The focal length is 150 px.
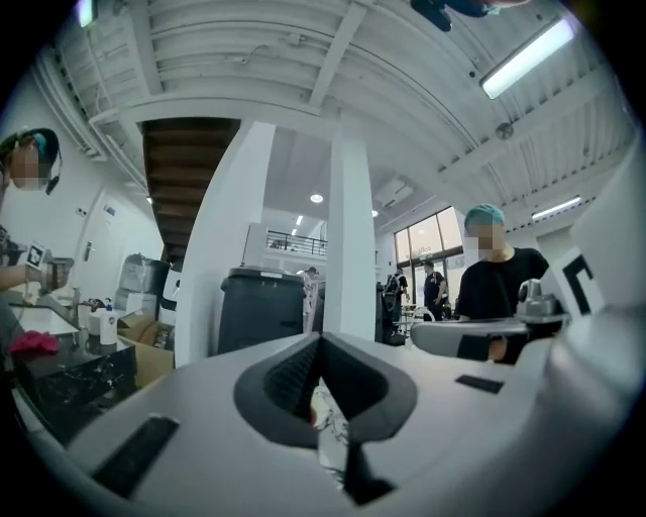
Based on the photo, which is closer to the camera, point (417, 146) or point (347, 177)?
point (347, 177)

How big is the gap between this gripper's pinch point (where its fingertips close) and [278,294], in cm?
88.7

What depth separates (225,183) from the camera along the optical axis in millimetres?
888

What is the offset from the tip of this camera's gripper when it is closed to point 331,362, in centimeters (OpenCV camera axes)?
(-0.1, 1.4, -2.2)

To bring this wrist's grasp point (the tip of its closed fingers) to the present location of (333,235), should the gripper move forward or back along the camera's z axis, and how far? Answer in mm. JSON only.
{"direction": "forward", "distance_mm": 814}

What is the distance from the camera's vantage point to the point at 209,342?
0.856 meters

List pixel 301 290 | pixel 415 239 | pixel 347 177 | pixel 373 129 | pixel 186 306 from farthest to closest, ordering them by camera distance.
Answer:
pixel 415 239
pixel 373 129
pixel 301 290
pixel 347 177
pixel 186 306

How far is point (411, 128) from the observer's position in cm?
114.1

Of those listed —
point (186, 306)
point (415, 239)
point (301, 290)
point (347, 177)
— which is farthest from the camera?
point (415, 239)

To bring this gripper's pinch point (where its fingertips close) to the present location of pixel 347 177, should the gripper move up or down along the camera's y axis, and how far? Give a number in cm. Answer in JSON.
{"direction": "up", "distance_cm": 56.7}

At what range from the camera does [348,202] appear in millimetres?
847

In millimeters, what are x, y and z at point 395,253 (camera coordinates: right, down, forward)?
(2726, -148, 5314)

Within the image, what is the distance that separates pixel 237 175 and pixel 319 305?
1.308 metres

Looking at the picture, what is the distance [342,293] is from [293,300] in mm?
399

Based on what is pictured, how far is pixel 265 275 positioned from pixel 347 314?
0.515m

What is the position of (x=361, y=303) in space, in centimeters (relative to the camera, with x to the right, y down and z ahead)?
(20.2, 22.9, 73.3)

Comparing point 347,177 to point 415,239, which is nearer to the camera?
point 347,177

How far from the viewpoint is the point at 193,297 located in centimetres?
67.0

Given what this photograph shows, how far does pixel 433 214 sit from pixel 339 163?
4.983m

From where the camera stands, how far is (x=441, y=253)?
403.8cm

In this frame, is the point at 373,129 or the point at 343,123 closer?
the point at 343,123

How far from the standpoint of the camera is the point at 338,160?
1000 millimetres

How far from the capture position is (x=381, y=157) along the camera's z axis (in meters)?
1.376

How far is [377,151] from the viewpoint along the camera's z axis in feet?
4.388

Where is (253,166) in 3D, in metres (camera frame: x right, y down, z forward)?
(-0.801, -1.091, 1.561)

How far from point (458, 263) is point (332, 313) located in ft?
16.162

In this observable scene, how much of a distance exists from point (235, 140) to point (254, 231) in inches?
52.32
